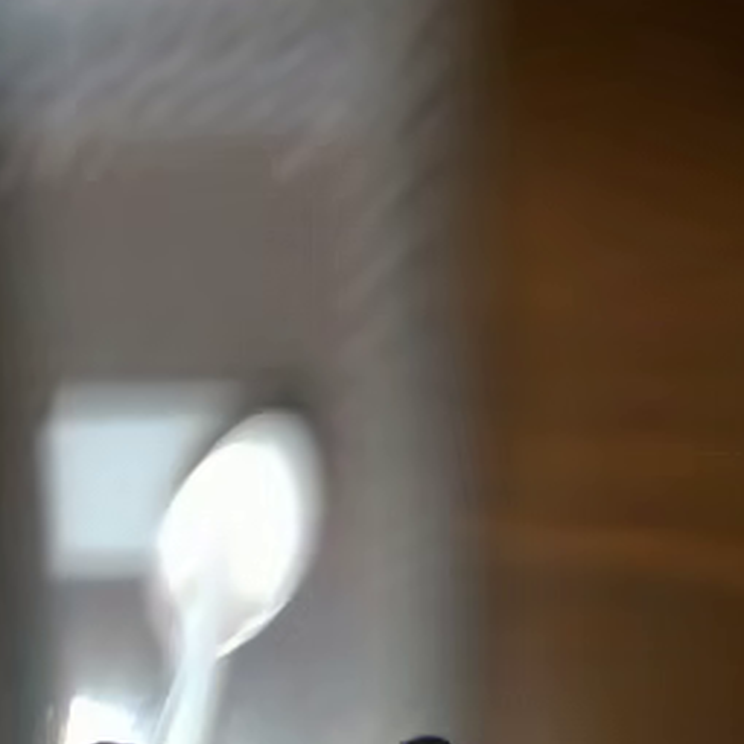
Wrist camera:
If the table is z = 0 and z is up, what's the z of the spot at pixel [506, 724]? 0.0cm.
